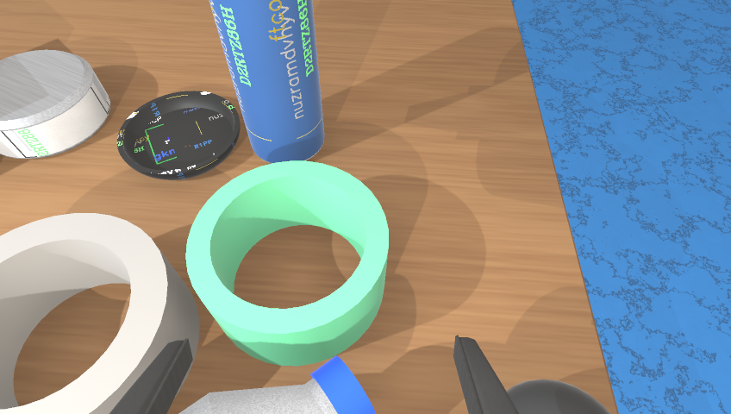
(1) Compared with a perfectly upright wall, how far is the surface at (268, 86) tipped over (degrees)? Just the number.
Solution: 0
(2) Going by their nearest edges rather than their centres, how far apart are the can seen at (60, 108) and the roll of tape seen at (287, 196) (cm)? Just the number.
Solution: 14.6
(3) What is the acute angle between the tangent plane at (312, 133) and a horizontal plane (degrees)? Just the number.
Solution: 90
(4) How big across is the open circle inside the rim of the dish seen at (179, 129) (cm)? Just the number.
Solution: 7.6
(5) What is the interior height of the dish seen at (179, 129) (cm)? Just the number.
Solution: 1.0
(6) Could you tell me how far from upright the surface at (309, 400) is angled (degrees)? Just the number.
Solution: 56
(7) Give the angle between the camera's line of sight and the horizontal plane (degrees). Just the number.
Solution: 54
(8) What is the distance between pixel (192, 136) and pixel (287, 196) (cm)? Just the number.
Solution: 11.3
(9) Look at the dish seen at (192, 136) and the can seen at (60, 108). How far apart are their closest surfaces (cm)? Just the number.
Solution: 2.4
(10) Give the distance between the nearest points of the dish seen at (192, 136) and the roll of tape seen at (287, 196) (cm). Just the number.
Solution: 5.3
